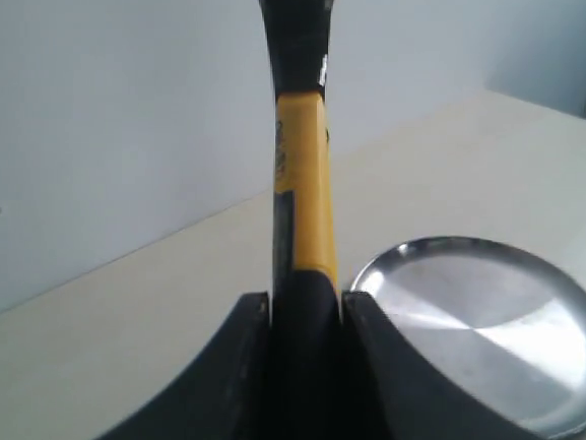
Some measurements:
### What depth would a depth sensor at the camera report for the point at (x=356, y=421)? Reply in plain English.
In camera coordinates, the point at (x=356, y=421) has a depth of 68 mm.

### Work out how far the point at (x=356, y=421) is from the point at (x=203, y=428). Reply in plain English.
In the real scene, the point at (x=356, y=421) and the point at (x=203, y=428) are separated by 20 mm, point to point.

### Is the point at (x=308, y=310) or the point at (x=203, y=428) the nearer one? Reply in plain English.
Between the point at (x=203, y=428) and the point at (x=308, y=310), the nearer to the camera turns out to be the point at (x=203, y=428).

